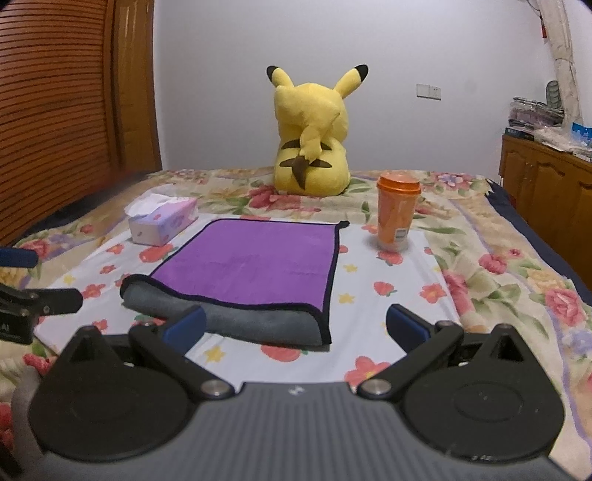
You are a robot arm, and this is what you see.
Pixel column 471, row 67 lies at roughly 1.24 m from the camera.
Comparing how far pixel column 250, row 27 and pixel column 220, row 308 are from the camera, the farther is pixel column 250, row 27.
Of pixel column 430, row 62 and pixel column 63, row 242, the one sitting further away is pixel column 430, row 62.
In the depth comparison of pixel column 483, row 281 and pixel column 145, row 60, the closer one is pixel column 483, row 281.
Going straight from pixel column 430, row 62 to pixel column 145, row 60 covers 1.99 m.
